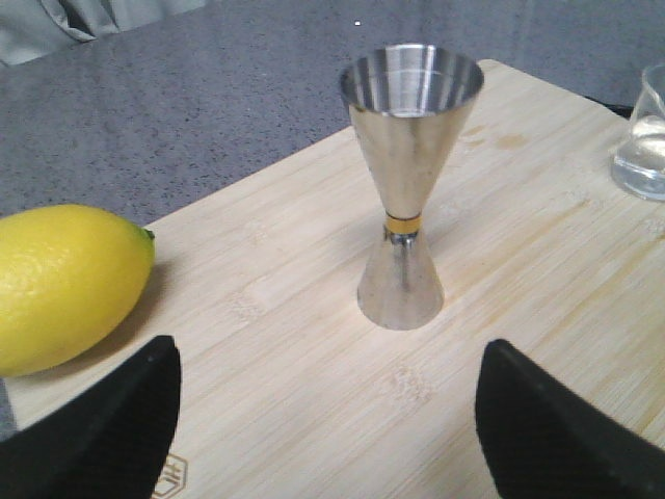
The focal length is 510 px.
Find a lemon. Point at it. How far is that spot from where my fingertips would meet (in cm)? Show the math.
Where the fingertips would meet: at (331, 374), depth ≈ 11.6 cm
Lemon: at (75, 260), depth ≈ 20.2 cm
Ahead = object depth - fingertip depth = 20.2 - 11.6 = 8.6 cm
Right of the fingertips ≈ -10.1 cm
Down from the fingertips ≈ -2.1 cm
Total distance = √(ahead² + right² + down²) = √(8.6² + (-10.1)² + (-2.1)²) = 13.4 cm
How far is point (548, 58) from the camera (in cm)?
43.8
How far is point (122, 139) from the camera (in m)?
0.397
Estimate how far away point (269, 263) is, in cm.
26.9
